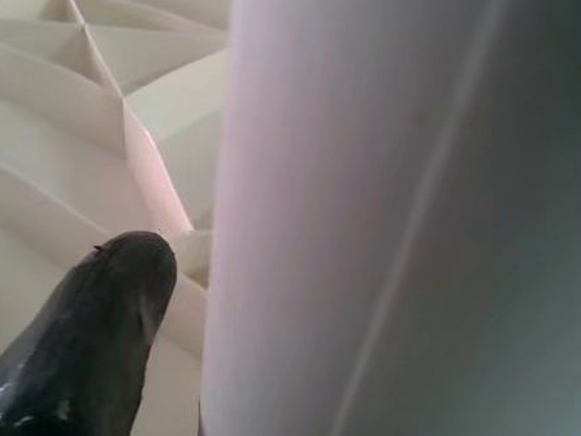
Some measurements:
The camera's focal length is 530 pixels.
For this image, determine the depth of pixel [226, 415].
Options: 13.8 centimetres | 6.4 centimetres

6.4 centimetres

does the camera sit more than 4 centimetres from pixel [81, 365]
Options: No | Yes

Yes

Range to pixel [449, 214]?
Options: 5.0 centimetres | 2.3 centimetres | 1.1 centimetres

5.0 centimetres

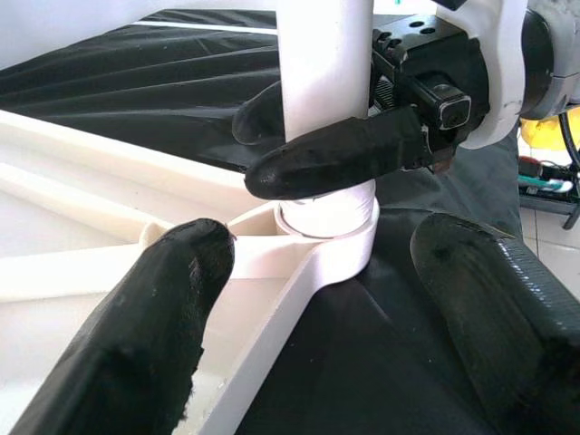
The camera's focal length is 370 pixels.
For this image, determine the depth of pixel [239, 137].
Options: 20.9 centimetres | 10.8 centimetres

20.9 centimetres

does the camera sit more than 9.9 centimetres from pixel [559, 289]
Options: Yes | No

No

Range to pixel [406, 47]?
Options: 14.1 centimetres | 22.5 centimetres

14.1 centimetres

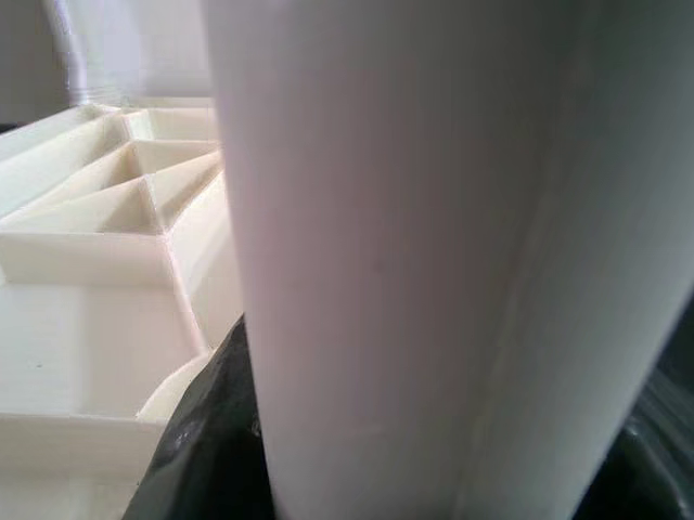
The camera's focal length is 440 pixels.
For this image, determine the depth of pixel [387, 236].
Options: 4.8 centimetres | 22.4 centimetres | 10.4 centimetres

4.8 centimetres

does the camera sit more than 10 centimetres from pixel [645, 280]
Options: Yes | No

No

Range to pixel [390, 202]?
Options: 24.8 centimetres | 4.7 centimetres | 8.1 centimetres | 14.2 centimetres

4.7 centimetres

